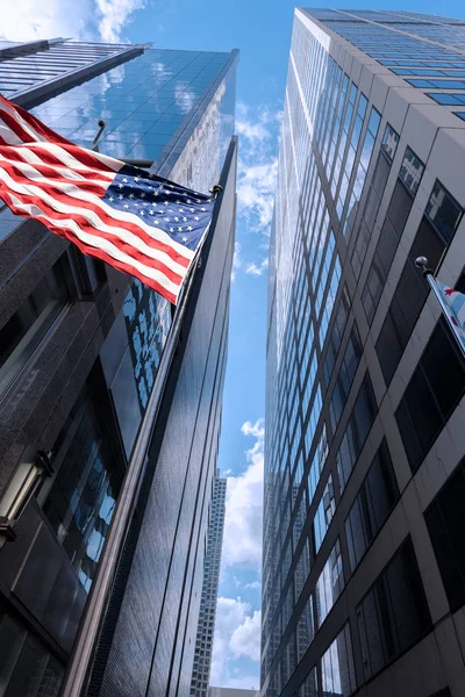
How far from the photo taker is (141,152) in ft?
75.3

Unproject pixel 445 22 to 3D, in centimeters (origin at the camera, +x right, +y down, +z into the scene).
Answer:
(2588, -3957, 5575)

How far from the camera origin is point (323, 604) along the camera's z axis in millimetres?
28516

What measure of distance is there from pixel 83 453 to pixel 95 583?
1086cm

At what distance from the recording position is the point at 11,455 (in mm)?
9516

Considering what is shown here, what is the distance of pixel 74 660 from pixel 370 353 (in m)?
21.8

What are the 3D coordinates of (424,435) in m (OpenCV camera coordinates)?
(6.92, 3.11, 16.52)

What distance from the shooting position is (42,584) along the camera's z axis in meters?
10.7

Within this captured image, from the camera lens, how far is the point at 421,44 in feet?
122

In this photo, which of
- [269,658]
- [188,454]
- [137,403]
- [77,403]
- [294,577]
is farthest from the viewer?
[269,658]

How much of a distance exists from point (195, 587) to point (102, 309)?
5443 centimetres

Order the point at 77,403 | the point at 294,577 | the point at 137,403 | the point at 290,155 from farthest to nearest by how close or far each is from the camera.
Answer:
the point at 290,155 > the point at 294,577 > the point at 137,403 > the point at 77,403

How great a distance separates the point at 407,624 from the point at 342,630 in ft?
31.1

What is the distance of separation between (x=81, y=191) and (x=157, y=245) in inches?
86.6

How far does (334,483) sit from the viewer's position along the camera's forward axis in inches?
1127

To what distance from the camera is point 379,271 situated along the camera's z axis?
23656mm

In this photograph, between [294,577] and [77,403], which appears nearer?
[77,403]

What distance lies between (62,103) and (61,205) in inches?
854

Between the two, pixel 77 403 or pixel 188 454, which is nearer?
pixel 77 403

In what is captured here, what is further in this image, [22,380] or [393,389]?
[393,389]

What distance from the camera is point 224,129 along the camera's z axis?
5434 cm

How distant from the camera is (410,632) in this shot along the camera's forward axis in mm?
15344

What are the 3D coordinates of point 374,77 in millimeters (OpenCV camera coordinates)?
(8092, -15425, 26109)
